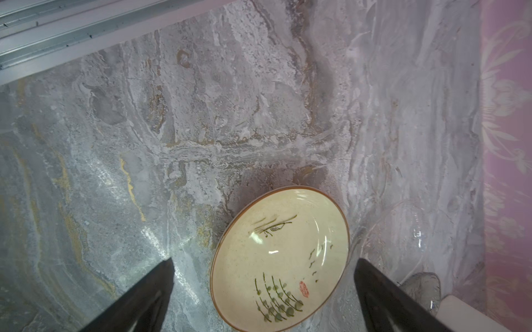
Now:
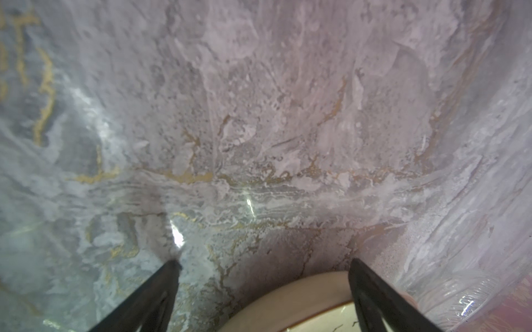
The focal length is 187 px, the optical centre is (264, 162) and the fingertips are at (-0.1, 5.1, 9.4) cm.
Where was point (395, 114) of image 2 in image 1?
[286, 106]
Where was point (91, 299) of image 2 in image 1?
[165, 212]
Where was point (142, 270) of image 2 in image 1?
[188, 194]
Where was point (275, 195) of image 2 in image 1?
[242, 149]
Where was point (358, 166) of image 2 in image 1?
[279, 132]
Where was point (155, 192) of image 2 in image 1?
[192, 150]
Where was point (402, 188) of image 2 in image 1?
[309, 142]
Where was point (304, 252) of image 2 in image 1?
[268, 185]
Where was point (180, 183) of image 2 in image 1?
[201, 145]
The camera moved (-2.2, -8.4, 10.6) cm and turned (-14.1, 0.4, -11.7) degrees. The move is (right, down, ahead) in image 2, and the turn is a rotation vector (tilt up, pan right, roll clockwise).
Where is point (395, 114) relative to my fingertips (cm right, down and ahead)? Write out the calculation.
Same point in image 1: (286, 106)
Lens distortion: small
Without the rotation = (286, 106) rotated by (14.1, -0.4, 11.7) degrees = (304, 58)
Disparity in x = 304 - 395 = -91 px
Pixels from centre = 304 - 264 = 40 px
Depth = (focal length × move right - pixels from centre × move ahead) / disparity = (187 × (-2.2) - 40 × 10.6) / (-91) = (-411.4 - 424) / (-91) = -835.4 / (-91) = 9.2 cm
Right of the camera ≈ 6.5 cm
Down from the camera ≈ -2.2 cm
Offset = (right, down, depth) - fingertips = (6.5, -2.2, 9.2) - (-0.1, 5.1, 9.4) = (6.6, -7.3, -0.2) cm
Between the fingers? no
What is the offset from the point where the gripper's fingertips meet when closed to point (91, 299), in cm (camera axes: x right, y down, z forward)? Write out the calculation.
Same point in image 1: (165, 212)
Lens distortion: small
Without the rotation = (165, 212) rotated by (14.1, -0.4, 11.7) degrees = (162, 145)
Disparity in y = 145 - 299 = -154 px
Pixels from centre = 145 - 162 = -17 px
Depth = (focal length × move down - pixels from centre × move ahead) / disparity = (187 × (-8.4) - (-17) × 10.6) / (-154) = (-1570.8 - (-180.2)) / (-154) = -1390.6 / (-154) = 9.0 cm
Right of the camera ≈ -8.4 cm
Down from the camera ≈ 6.2 cm
Offset = (right, down, depth) - fingertips = (-8.4, 6.2, 9.0) - (-0.1, 5.1, 9.4) = (-8.3, 1.1, -0.4) cm
Between the fingers? no
